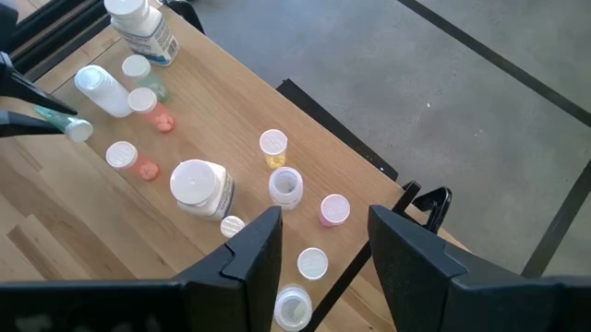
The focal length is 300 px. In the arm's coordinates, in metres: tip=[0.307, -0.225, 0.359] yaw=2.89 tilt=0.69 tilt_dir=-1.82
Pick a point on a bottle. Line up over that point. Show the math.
Bottle: pixel (201, 183)
Where the gripper would land: (312, 250)
Offset right in the image ≈ -0.095 m
Offset up in the image ≈ 0.050 m
Image right, in the arm's axes = (cos(yaw), sin(yaw)) = (cos(2.89), sin(2.89)) = (-0.969, 0.249)
Image up, in the arm's axes = (-sin(yaw), cos(yaw)) = (-0.249, -0.969)
Move = offset right × image right + offset up × image up = -0.095 × (-0.969, 0.249) + 0.050 × (-0.249, -0.969) = (0.080, -0.072) m
Goal = tip + move = (0.307, -0.225) + (0.080, -0.072) = (0.387, -0.297) m
Length of the move = √(0.080² + (-0.072)²) = 0.108 m
Lined up to begin with (within 0.02 m)? 0.108 ≥ 0.02, so no
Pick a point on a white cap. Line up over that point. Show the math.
White cap: pixel (312, 259)
Where the gripper would land: (312, 250)
Offset right in the image ≈ 0.001 m
Offset up in the image ≈ -0.008 m
Image right, in the arm's axes = (cos(yaw), sin(yaw)) = (cos(2.89), sin(2.89)) = (-0.969, 0.249)
Image up, in the arm's axes = (-sin(yaw), cos(yaw)) = (-0.249, -0.969)
Move = offset right × image right + offset up × image up = 0.001 × (-0.969, 0.249) + (-0.008) × (-0.249, -0.969) = (0.001, 0.008) m
Goal = tip + move = (0.307, -0.225) + (0.001, 0.008) = (0.308, -0.217) m
Length of the move = √(0.001² + 0.008²) = 0.008 m
Lined up to begin with (within 0.02 m)? 0.008 < 0.02, so yes
